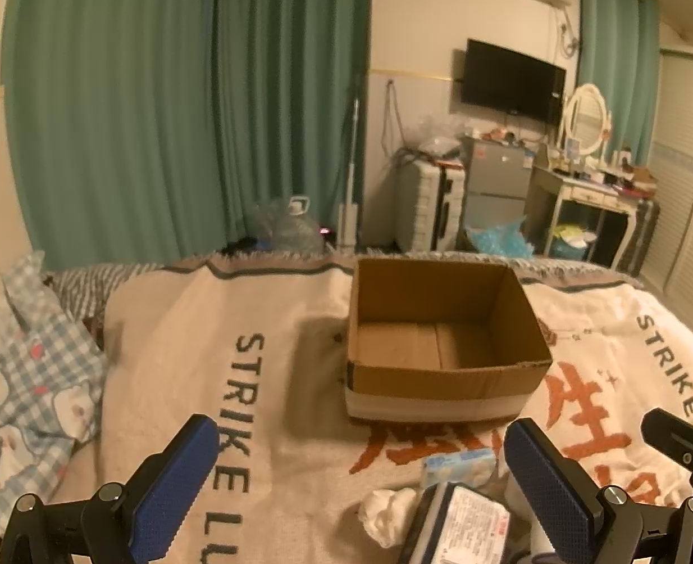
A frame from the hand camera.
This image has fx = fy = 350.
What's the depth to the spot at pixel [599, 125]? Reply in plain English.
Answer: In this image, the depth of the spot at pixel [599, 125] is roughly 177.2 cm.
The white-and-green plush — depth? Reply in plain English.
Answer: There isn't a white-and-green plush in this view.
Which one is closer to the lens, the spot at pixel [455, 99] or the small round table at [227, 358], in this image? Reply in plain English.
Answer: I don't see the small round table anywhere in the frame.
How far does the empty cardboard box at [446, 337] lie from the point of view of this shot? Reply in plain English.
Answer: In this image, the depth of the empty cardboard box at [446, 337] is roughly 48.7 cm.
